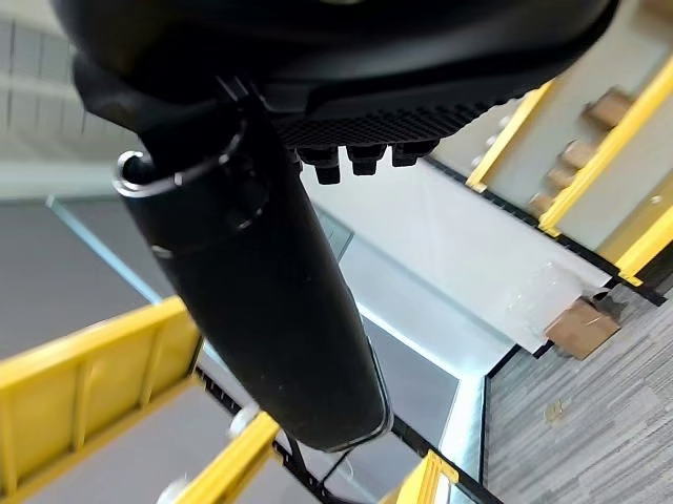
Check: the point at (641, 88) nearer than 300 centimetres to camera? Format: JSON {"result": true}
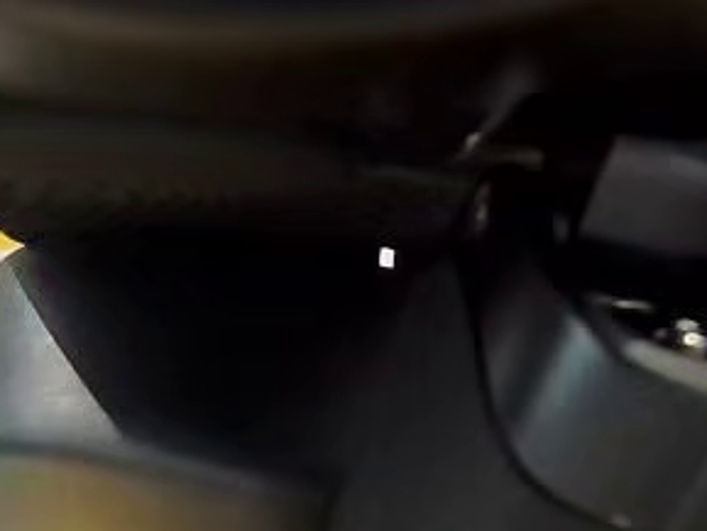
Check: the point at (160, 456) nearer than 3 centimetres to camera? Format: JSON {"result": false}
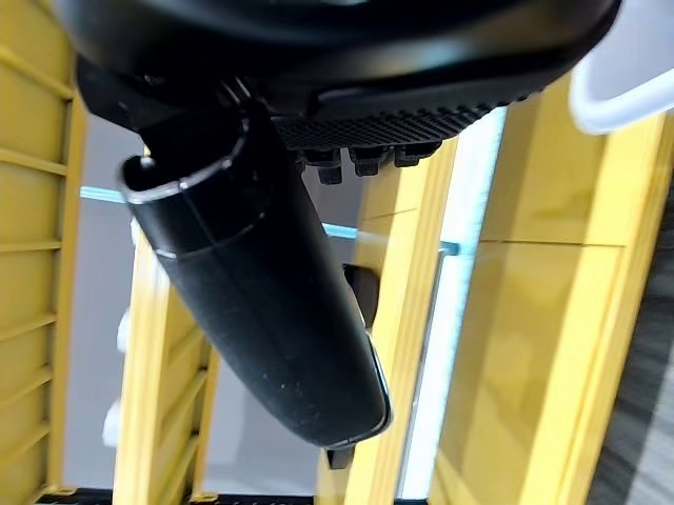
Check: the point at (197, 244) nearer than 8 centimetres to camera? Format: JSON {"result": true}
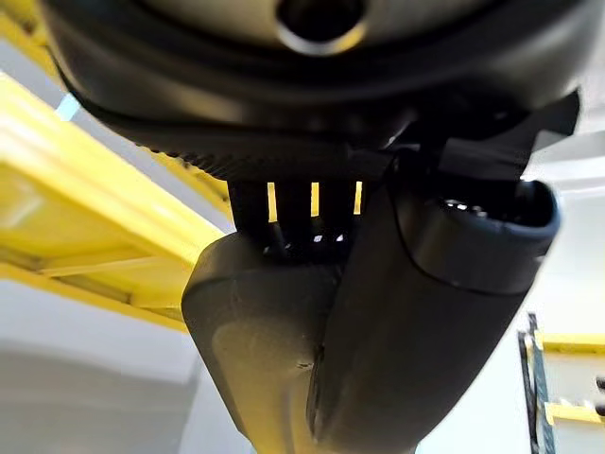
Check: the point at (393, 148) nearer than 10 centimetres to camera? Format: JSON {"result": true}
